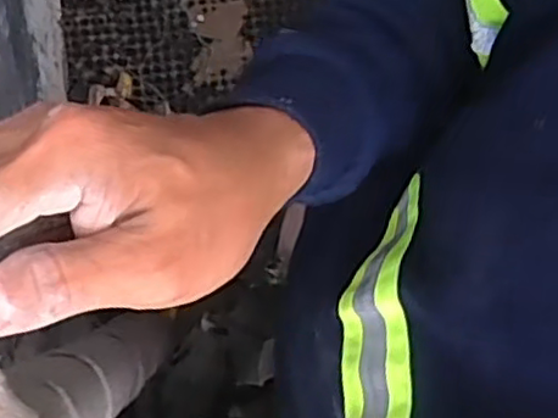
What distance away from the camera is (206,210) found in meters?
0.243

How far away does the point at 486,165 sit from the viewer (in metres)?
0.282

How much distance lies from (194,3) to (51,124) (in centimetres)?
142.2

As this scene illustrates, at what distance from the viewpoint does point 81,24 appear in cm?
154.9

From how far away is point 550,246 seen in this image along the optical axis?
0.252m

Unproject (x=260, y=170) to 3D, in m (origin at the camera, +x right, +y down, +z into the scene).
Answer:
(-0.007, -0.014, 0.264)

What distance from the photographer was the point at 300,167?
28.1 centimetres

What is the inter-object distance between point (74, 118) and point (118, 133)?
0.015 m

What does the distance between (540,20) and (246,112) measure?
0.109 metres

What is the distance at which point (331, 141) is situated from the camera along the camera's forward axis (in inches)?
12.59

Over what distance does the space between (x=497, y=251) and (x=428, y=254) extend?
4.2cm

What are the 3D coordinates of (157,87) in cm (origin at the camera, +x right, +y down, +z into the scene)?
(-25.2, -25.3, 153.1)

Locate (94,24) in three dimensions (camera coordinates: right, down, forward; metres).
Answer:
(-0.394, -0.393, 1.551)

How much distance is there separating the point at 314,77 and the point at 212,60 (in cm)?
129.3

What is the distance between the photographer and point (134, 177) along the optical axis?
230 millimetres

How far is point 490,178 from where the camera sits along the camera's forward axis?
10.94 inches

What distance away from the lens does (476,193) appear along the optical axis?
0.283 m
